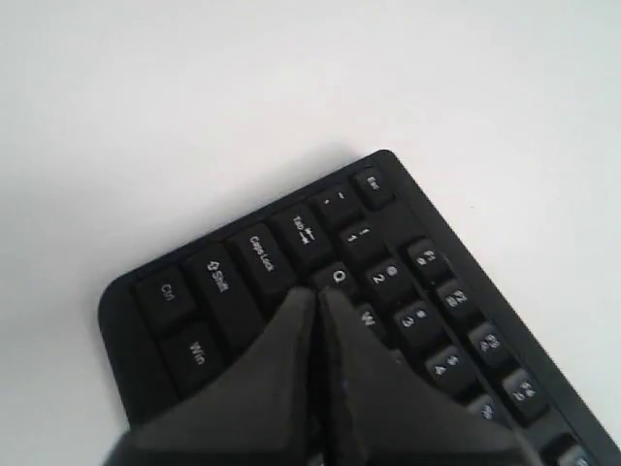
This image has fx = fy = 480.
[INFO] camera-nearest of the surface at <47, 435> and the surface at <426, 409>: The surface at <426, 409>
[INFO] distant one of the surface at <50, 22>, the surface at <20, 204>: The surface at <50, 22>
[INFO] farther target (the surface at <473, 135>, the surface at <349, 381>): The surface at <473, 135>
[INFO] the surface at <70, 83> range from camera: 232 millimetres
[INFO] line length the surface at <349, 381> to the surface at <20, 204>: 183 millimetres
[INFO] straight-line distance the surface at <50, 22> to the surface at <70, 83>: 42 millimetres
